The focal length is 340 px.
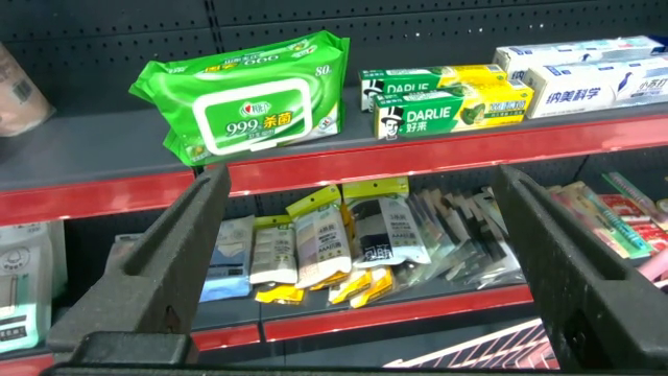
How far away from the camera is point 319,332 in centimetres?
74.8

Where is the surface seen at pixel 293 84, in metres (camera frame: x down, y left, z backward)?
(-0.108, 0.043, -0.353)

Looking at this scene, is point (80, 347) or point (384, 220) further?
point (384, 220)

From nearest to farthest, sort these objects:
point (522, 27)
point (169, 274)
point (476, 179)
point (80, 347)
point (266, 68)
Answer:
1. point (80, 347)
2. point (169, 274)
3. point (266, 68)
4. point (522, 27)
5. point (476, 179)

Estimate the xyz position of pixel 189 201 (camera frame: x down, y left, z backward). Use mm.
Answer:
(4, 46, -107)

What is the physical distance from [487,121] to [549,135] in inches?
3.36

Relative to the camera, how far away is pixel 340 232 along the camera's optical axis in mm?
767

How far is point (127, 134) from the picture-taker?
0.442 meters

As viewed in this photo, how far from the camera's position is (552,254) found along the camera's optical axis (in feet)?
0.296

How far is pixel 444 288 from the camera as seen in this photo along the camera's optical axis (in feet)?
2.684

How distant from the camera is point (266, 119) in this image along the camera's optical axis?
36.5cm

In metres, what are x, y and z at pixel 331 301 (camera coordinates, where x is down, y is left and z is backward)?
(0.244, 0.009, -0.740)

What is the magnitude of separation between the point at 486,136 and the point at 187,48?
0.517 m

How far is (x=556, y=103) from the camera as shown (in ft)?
1.431

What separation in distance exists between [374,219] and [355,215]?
4.5 cm

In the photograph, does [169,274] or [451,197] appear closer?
[169,274]

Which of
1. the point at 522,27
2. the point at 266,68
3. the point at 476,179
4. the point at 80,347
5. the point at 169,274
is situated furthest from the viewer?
the point at 476,179

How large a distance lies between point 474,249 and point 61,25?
949mm

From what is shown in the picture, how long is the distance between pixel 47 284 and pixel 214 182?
0.809 meters

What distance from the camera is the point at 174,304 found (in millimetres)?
84

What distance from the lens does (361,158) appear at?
42.5cm

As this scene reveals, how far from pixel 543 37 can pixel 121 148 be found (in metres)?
0.769

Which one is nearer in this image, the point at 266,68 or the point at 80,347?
the point at 80,347
